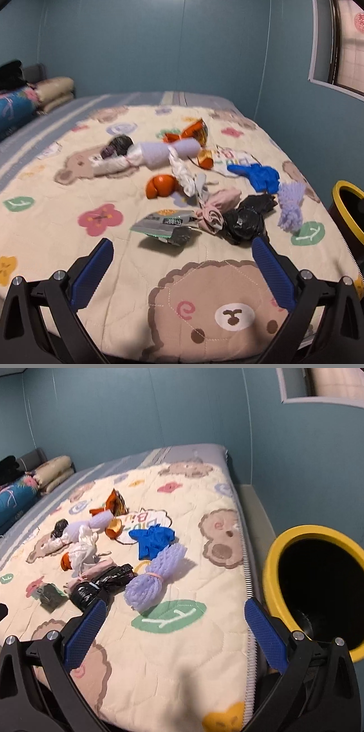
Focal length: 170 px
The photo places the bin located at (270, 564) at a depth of 23.6 centimetres.
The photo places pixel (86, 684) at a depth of 15.3 centimetres.
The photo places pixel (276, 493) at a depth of 96.2 centimetres.
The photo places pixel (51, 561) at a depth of 39.8 centimetres.
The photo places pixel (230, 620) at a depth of 21.1 centimetres.
